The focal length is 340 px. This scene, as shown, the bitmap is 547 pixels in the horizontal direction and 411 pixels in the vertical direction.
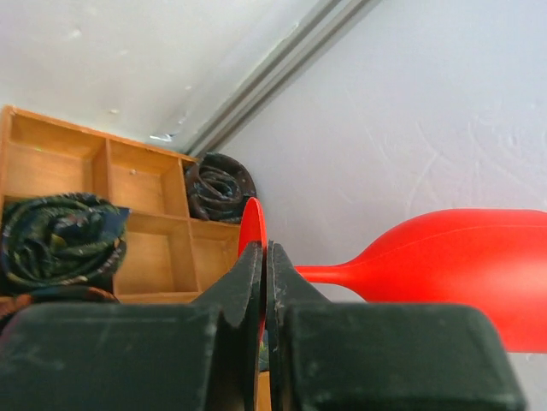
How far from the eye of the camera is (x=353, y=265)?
173 millimetres

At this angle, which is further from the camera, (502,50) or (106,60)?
(106,60)

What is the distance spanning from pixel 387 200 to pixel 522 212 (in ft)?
0.453

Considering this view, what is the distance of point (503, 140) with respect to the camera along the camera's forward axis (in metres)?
0.252

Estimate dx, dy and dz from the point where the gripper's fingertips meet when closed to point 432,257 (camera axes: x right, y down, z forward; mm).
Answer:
(82, 6, 14)

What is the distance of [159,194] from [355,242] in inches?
9.30

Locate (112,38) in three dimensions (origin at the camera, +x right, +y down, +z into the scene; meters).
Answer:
(-0.142, -0.155, 0.301)

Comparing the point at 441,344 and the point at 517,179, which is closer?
the point at 441,344

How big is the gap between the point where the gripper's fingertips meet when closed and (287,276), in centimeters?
4.9

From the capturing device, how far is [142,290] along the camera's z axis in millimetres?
333

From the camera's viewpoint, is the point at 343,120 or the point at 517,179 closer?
the point at 517,179

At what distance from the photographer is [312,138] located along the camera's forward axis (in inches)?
14.69

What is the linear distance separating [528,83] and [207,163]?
0.315 metres

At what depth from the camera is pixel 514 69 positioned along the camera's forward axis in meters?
0.248

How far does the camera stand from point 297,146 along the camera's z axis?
38.8cm

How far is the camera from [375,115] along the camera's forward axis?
1.060 ft

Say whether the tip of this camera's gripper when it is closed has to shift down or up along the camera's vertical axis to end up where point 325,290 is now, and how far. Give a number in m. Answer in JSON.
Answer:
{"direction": "down", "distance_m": 0.067}

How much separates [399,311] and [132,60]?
36.6 cm

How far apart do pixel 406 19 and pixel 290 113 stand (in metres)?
0.149

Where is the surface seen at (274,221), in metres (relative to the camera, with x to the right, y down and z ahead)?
(0.007, 0.014, 0.407)

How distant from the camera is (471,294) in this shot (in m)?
0.155

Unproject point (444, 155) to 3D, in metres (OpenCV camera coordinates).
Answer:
(0.147, -0.045, 0.281)

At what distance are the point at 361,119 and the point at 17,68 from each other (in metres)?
0.320

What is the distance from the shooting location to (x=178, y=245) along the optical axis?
37.3 centimetres

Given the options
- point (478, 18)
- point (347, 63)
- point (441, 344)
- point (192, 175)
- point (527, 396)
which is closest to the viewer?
point (441, 344)

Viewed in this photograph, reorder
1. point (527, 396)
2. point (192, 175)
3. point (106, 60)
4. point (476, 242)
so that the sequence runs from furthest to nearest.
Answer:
point (192, 175) → point (106, 60) → point (527, 396) → point (476, 242)

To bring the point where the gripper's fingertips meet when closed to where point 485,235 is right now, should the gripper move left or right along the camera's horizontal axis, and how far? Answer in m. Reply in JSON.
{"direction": "right", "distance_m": 0.109}
